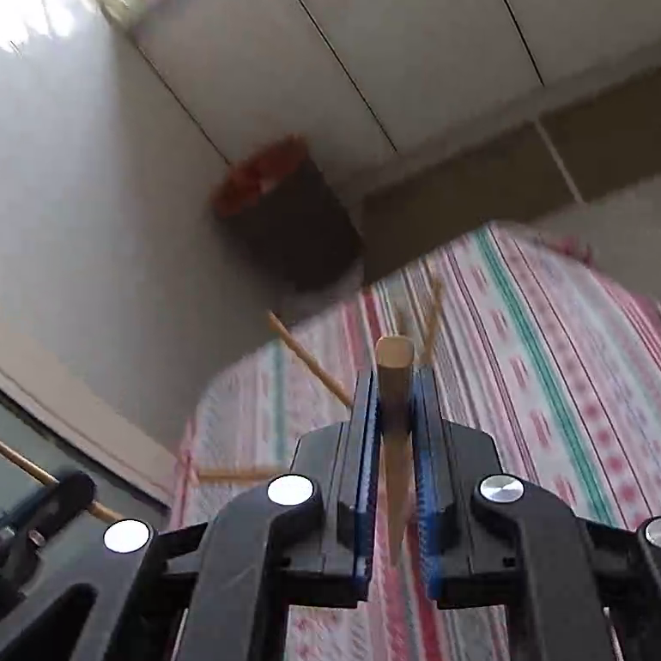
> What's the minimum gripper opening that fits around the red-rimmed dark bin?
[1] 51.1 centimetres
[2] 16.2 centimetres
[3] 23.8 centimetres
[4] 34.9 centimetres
[3] 23.8 centimetres
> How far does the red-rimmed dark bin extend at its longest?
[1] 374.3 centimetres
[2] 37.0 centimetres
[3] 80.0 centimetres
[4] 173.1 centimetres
[2] 37.0 centimetres
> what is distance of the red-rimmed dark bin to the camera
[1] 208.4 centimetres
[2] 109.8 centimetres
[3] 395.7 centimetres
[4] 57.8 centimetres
[2] 109.8 centimetres
